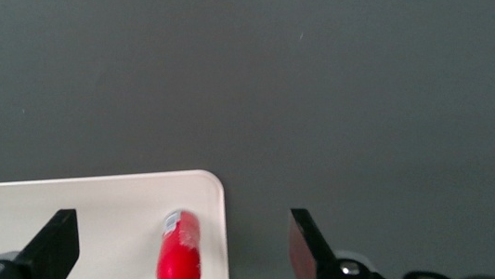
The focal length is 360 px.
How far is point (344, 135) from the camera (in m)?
0.50
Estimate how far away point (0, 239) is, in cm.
50.0
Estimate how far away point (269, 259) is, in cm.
52.1
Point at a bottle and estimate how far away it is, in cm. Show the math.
Position in the image: (179, 270)
Opposite edges: (157, 262), (200, 262)
Size in pixels = 200 - 157 = 43 px
Actual size ≈ 4.6 cm
Distance from the camera = focal length · actual size / size in pixels = 360 · 4.6 / 43 = 38.5 cm
